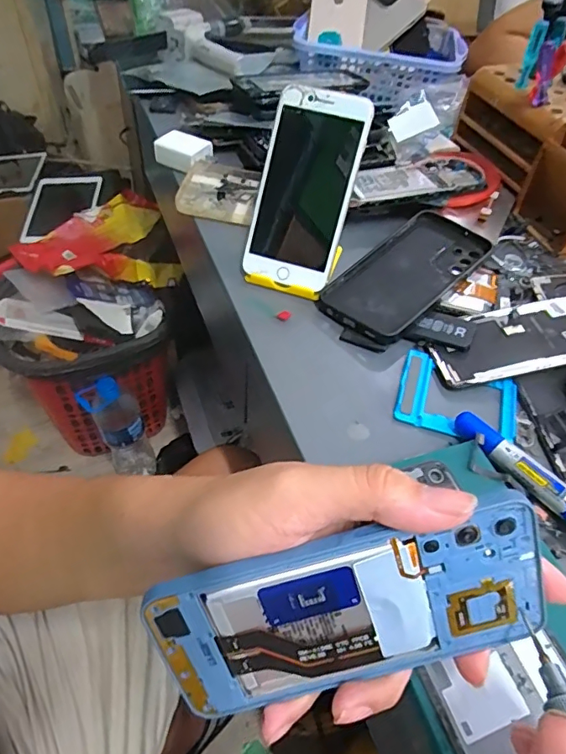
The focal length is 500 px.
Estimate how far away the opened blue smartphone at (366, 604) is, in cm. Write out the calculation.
Opposite edges: (162, 656), (541, 558)
True size across the view: about 16.1 cm
Size in the image = sqrt((541 - 162)^2 + (656 - 558)^2) = 391 px
Depth = focal length * true size / size in the image = 500 * 16.1 / 391 = 20.6 cm
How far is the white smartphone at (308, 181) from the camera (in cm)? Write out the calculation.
Opposite edges: (331, 90), (282, 292)
True size across the view: about 17.3 cm
Size in the image = sqrt((331 - 282)^2 + (292 - 90)^2) = 208 px
Depth = focal length * true size / size in the image = 500 * 17.3 / 208 = 41.6 cm
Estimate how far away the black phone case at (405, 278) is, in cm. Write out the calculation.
Opposite edges: (344, 326), (459, 224)
True size across the view: about 13.5 cm
Size in the image = sqrt((459 - 344)^2 + (326 - 224)^2) = 154 px
Depth = focal length * true size / size in the image = 500 * 13.5 / 154 = 43.8 cm
